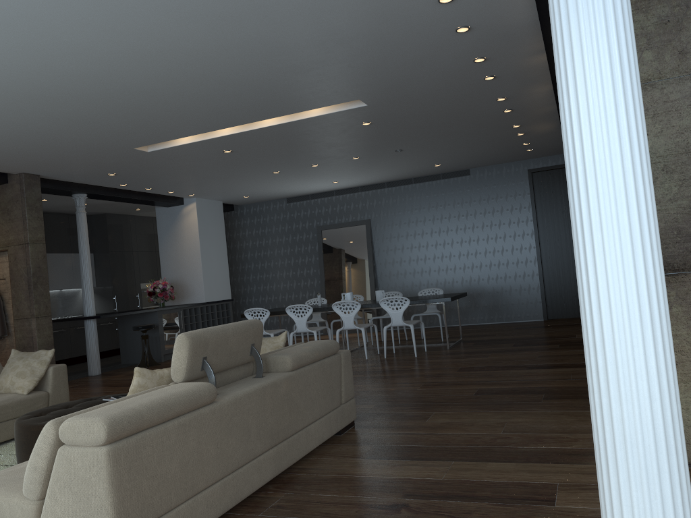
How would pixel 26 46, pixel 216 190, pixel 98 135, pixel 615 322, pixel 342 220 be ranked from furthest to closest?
1. pixel 342 220
2. pixel 216 190
3. pixel 98 135
4. pixel 26 46
5. pixel 615 322

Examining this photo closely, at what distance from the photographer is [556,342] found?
8.06 m

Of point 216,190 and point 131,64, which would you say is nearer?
point 131,64

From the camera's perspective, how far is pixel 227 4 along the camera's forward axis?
3901 millimetres

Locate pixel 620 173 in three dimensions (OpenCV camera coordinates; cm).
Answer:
(57, -18, 123)

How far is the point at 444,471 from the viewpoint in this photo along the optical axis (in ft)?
11.1

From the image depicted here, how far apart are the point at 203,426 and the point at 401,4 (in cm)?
307

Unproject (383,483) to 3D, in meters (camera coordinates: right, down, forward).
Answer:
(0.21, 1.24, 3.29)

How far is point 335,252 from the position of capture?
12.5 metres

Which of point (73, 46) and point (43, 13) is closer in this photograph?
point (43, 13)

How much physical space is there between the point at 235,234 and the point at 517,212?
6.15m

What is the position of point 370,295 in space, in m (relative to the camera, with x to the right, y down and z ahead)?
(0.51, 0.74, 12.11)

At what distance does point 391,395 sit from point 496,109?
3.78 metres

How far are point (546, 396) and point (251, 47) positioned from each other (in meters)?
3.69

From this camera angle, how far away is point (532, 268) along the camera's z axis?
1110cm

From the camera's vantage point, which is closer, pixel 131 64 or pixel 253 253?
pixel 131 64

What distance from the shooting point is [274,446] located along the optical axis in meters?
3.48

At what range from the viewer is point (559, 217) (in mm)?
11006

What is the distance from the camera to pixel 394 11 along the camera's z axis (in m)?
4.25

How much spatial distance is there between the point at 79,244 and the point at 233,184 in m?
2.74

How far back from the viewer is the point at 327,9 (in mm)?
4124

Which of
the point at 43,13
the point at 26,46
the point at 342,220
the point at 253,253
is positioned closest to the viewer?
the point at 43,13

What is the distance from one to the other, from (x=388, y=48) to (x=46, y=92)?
2.96 m
